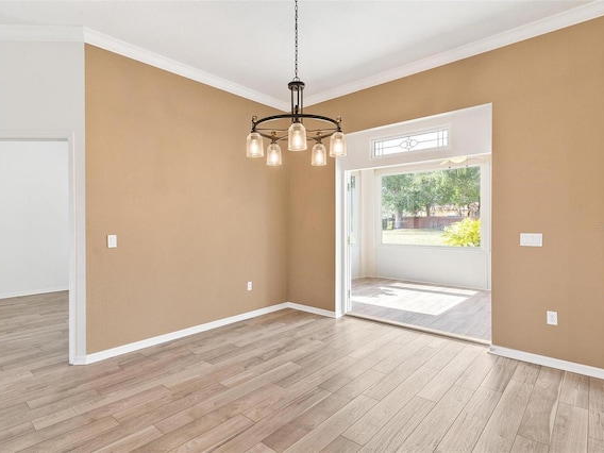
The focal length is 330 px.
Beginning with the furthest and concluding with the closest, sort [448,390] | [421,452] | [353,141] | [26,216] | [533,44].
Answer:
[26,216]
[353,141]
[533,44]
[448,390]
[421,452]

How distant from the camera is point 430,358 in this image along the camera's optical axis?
3304 millimetres

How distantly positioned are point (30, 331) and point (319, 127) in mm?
4705

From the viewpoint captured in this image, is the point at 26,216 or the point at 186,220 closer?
the point at 186,220

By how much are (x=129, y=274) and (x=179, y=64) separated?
97.2 inches

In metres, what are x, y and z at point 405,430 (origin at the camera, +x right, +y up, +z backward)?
(0.68, -1.34, -2.19)

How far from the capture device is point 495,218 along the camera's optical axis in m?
3.43

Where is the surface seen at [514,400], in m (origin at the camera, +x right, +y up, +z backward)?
(1.61, -1.32, -2.54)

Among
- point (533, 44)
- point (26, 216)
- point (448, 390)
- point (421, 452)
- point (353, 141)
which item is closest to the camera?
point (421, 452)

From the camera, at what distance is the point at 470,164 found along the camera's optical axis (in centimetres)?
674

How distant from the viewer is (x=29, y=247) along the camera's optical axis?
20.2 ft

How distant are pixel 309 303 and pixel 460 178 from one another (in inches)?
172

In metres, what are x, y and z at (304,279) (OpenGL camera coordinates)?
(0.04, -0.81, -5.09)

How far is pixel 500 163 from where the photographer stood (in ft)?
11.1

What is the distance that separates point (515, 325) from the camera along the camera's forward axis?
3.32 meters

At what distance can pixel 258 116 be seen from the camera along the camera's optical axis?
4855mm

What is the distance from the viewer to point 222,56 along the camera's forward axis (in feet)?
12.1

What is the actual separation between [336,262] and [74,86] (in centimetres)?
364

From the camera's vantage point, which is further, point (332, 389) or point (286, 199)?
point (286, 199)

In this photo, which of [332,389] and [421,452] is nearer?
[421,452]

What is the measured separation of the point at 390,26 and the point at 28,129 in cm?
357

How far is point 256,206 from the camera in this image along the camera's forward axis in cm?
481

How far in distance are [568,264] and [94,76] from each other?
4.83m
